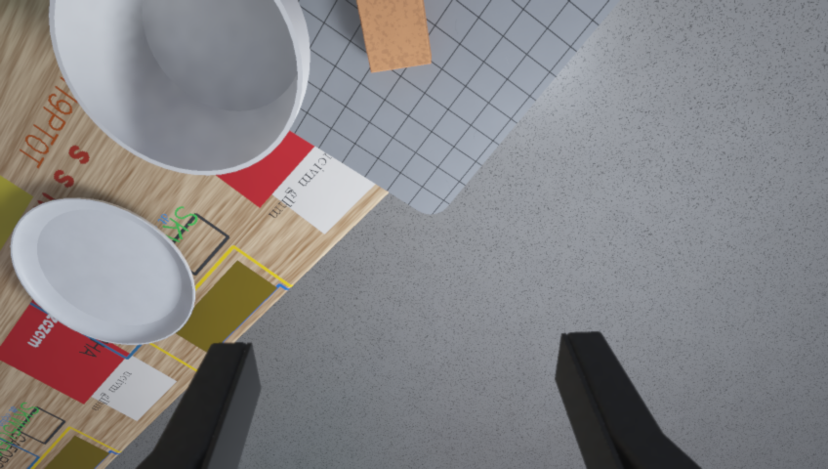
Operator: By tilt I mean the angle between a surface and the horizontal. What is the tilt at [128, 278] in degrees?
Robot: 0
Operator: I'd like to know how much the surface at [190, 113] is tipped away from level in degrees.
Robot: 75
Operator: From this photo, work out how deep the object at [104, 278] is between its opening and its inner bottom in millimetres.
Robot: 10
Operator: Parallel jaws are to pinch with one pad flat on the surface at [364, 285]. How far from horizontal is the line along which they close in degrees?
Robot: 90
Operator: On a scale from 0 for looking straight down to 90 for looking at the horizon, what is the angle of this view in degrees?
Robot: 32
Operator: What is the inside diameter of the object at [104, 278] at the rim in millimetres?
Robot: 158
